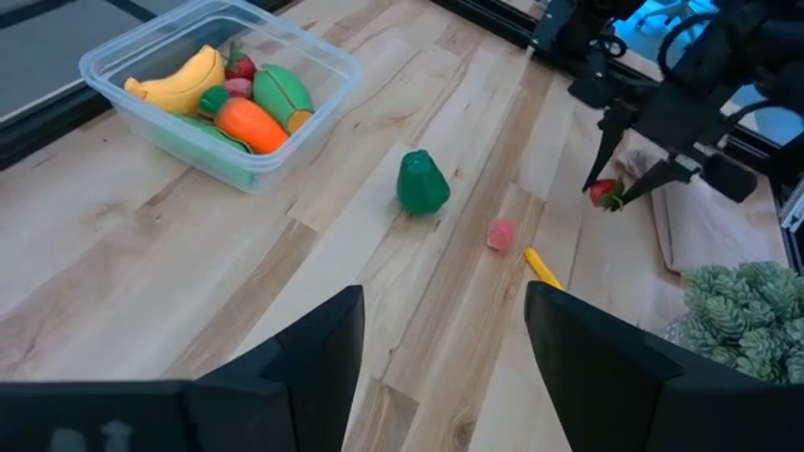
If you nudge a selection box from the strawberry at (607,190) to the banana on this image using arrow keys, do you press right or left?
=> left
If we cropped this photo down to only its left half, would the banana still be in it?
=> yes
A curtain is lowered over the photo from its top edge. Which of the strawberry at (607,190) or the banana gets covered first?
=> the banana
